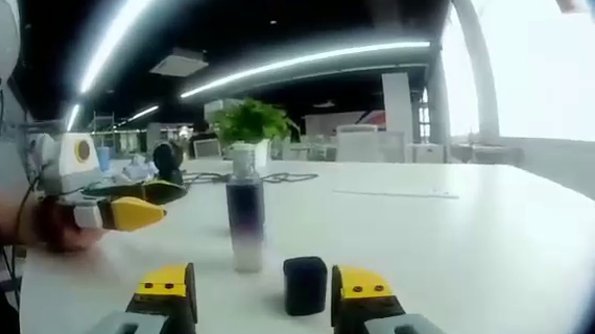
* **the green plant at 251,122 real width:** 17.7 centimeters
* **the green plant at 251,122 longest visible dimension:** 31.6 centimeters
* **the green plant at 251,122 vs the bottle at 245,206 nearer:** the bottle
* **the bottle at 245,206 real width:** 3.1 centimeters
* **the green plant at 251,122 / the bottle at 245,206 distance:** 74.6 centimeters
